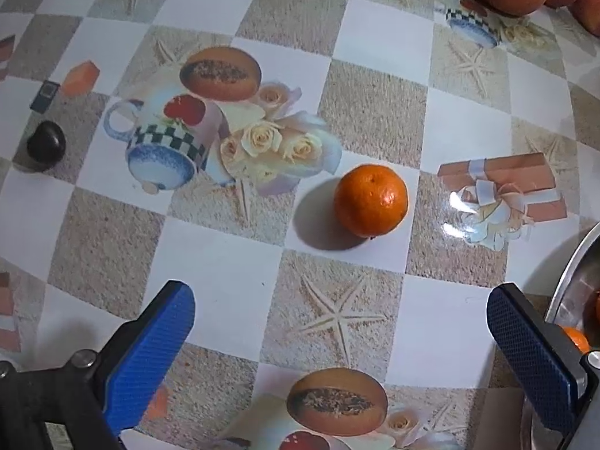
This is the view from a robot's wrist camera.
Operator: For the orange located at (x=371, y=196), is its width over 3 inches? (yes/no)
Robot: no
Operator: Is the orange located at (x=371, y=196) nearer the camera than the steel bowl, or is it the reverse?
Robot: orange
